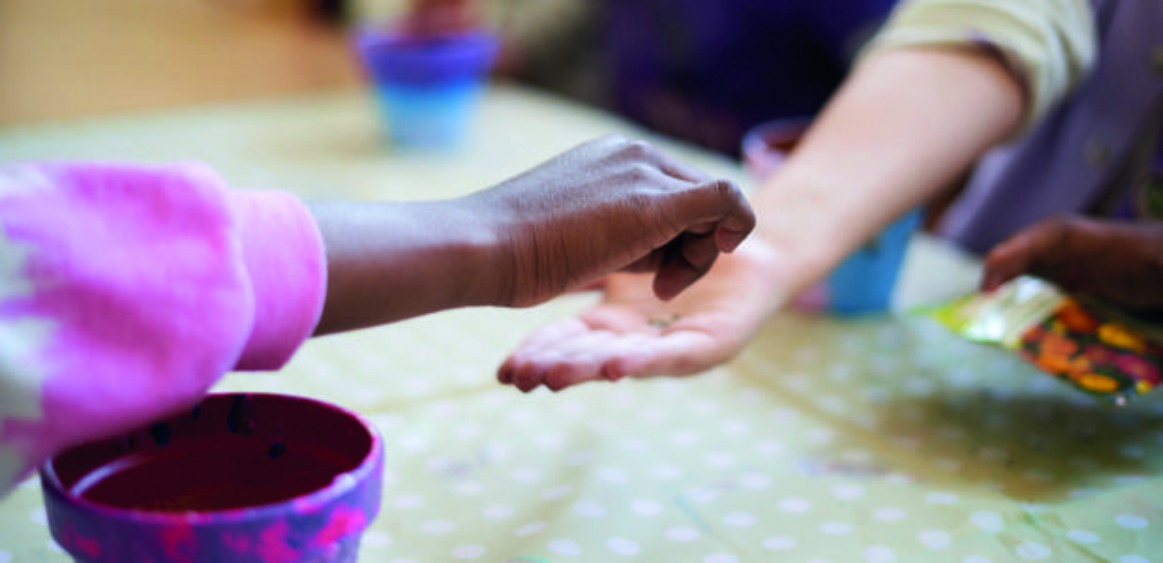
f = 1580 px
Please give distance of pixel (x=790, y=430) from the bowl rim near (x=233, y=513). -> 0.278 m.
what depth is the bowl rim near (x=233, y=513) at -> 0.502 m.
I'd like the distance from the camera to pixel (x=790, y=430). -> 0.693 m.
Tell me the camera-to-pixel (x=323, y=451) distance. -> 0.559 m.
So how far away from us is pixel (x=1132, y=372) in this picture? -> 0.668 m.
